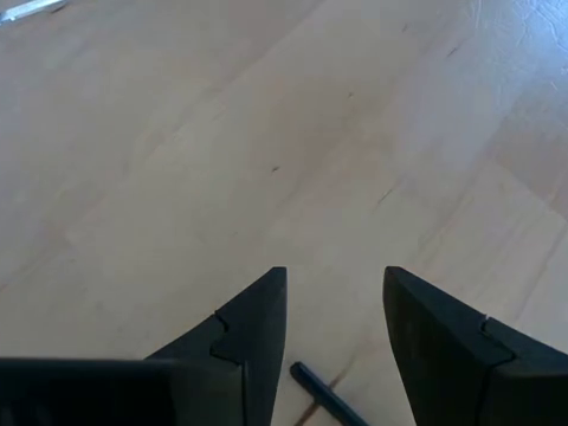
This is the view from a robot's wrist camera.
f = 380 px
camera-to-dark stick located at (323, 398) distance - 118 mm.
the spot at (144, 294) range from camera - 120 mm.
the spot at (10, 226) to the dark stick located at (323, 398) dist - 111 mm.
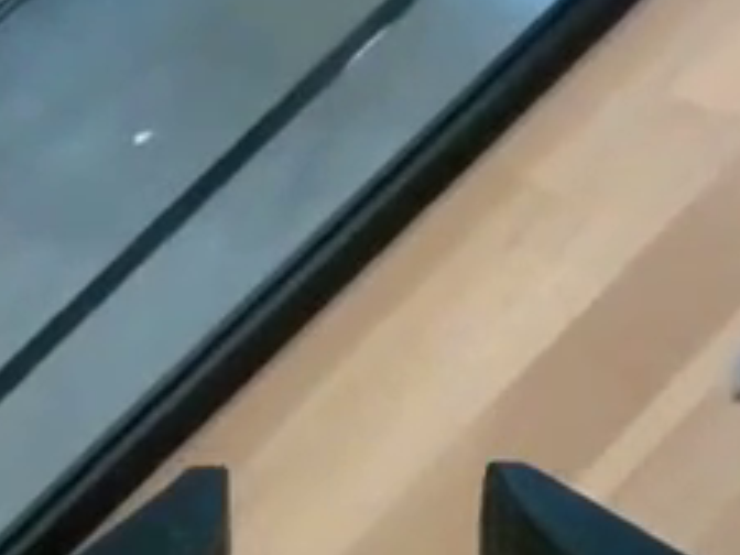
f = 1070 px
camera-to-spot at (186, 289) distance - 2019 mm.
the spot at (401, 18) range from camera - 2316 mm.
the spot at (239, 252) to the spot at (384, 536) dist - 1652 mm.
